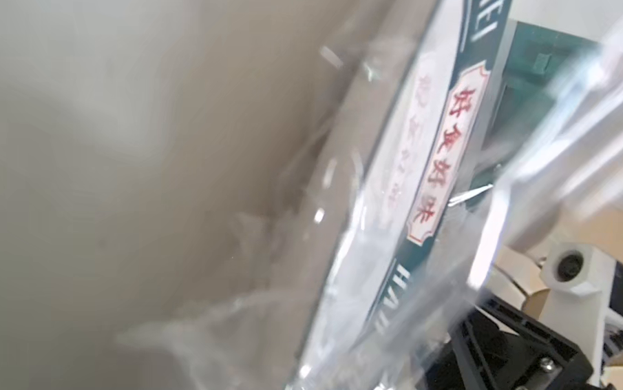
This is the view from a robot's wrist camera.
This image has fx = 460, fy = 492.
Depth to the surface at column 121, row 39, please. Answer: Approximately 4.7 centimeters.
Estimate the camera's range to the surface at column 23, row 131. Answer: Approximately 4.2 centimeters.
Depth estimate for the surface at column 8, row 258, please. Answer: Approximately 4.6 centimeters.
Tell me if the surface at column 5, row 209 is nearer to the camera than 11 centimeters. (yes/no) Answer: Yes.
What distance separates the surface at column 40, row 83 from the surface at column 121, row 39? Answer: Approximately 1.0 centimeters.
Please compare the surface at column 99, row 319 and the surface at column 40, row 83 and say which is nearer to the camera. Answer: The surface at column 40, row 83.
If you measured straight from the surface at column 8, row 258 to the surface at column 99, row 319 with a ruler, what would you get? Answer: Approximately 2.2 centimeters.
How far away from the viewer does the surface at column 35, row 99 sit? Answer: Approximately 4.2 centimeters.
